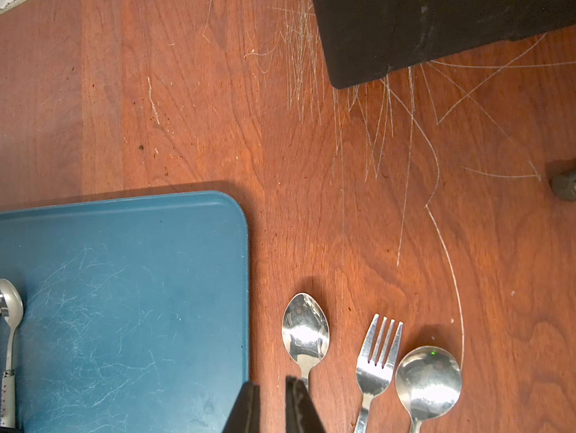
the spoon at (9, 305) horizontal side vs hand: left
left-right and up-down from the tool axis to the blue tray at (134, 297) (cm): left: 13.6, then down: 7.0
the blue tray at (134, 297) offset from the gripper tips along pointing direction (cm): 14.5
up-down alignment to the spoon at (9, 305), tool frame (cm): down: 9.9
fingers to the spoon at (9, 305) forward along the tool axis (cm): 17.0
